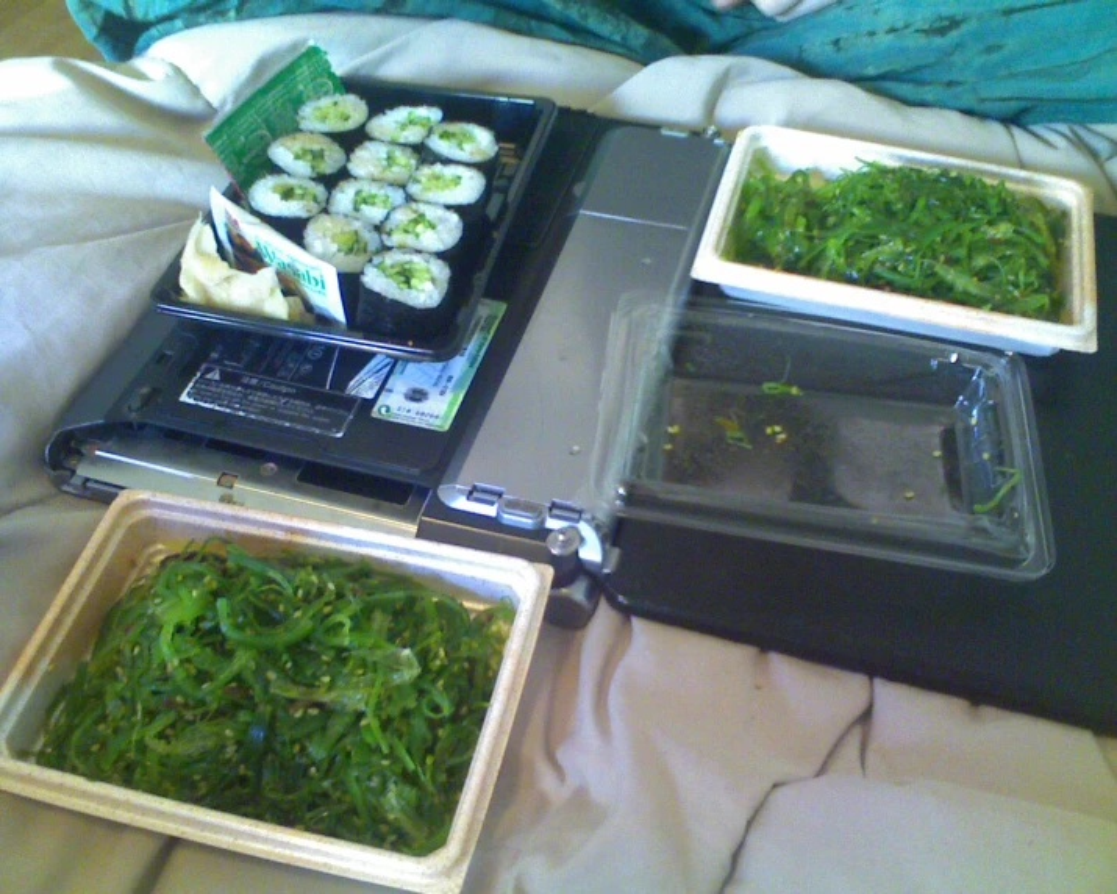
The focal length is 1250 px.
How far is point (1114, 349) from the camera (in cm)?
48.0
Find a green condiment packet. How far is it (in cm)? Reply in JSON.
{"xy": [271, 114], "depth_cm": 52.6}
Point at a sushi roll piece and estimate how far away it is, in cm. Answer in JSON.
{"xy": [405, 294], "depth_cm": 46.9}
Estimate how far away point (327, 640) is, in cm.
40.3
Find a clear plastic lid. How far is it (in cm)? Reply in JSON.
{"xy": [827, 439], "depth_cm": 45.9}
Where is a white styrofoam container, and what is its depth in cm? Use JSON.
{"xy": [894, 303], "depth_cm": 46.4}
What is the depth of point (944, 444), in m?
0.461
